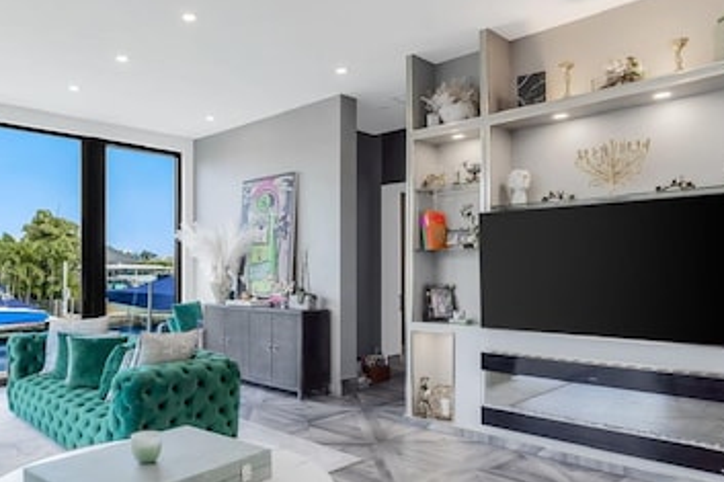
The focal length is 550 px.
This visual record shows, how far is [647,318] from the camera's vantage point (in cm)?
367

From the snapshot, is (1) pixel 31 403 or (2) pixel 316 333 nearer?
(1) pixel 31 403

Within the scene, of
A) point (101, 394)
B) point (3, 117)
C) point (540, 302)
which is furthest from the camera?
point (3, 117)

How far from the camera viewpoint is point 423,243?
4764mm

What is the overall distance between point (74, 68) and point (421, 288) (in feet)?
11.7

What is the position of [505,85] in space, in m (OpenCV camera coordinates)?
(1.04, -1.17, 4.59)

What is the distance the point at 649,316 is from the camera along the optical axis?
3666 millimetres

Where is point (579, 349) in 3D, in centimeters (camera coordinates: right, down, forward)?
(141, 75, 396)

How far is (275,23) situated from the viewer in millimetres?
4010

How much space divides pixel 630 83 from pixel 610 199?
754 millimetres

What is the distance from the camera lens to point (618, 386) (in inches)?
148

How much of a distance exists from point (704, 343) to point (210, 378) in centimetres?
283

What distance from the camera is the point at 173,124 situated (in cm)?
647

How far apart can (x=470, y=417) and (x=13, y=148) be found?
5.45 m

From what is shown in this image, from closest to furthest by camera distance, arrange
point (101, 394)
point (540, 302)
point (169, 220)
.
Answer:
point (101, 394) < point (540, 302) < point (169, 220)

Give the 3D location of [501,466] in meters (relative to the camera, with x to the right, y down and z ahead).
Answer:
(0.87, 1.47, 3.67)

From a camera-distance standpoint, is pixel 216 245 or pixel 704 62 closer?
pixel 704 62

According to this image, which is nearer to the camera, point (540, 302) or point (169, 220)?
point (540, 302)

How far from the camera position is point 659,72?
4059 mm

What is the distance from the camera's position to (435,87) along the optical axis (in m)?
5.00

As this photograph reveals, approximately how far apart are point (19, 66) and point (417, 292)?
396cm

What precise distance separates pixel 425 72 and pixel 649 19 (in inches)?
61.5

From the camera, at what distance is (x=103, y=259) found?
20.4 feet
